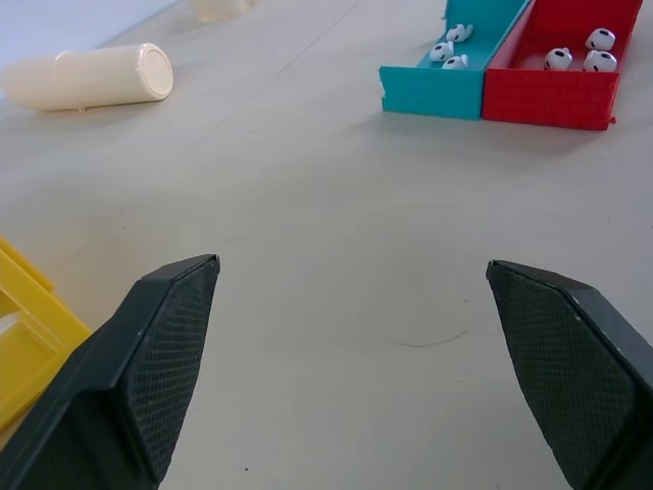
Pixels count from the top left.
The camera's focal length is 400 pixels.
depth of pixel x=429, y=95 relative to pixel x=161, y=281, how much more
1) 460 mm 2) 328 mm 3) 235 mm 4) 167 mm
3)
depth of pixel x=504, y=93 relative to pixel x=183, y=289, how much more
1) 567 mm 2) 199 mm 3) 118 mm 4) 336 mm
2)
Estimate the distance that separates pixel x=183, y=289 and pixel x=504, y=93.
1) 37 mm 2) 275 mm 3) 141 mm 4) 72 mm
2)
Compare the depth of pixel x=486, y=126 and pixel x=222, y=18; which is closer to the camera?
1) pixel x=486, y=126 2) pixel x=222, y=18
1)
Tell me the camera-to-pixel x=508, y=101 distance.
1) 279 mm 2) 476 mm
1)
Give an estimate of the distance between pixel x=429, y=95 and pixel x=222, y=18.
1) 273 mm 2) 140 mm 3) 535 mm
3)
